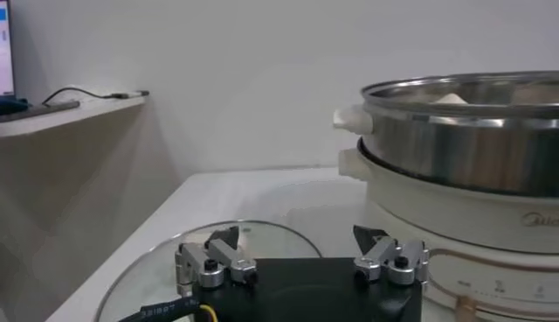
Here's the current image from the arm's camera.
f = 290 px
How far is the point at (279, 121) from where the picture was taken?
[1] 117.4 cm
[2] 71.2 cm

2

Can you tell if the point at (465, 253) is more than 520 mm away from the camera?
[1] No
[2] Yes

1

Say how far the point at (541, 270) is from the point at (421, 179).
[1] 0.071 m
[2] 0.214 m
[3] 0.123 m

3

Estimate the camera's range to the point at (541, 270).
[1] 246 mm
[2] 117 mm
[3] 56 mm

1

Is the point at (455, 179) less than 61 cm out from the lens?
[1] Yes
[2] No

1

